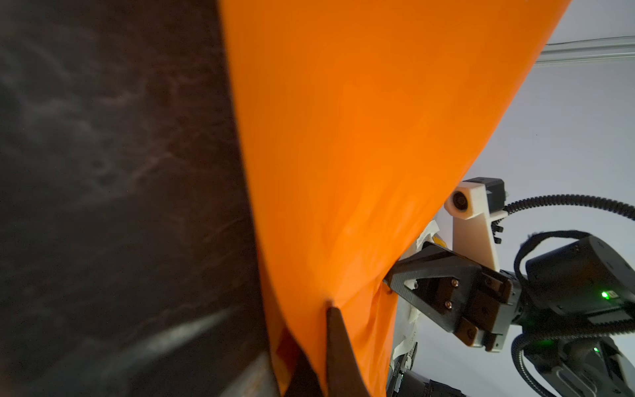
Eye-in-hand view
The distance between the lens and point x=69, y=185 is 37 mm.
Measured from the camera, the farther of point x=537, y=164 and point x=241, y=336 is point x=537, y=164.
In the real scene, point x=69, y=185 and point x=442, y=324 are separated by 263 mm, point to point.
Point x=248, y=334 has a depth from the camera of 79 mm.
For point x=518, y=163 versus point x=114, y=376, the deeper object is point x=518, y=163.
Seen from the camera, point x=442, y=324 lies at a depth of 213 mm.
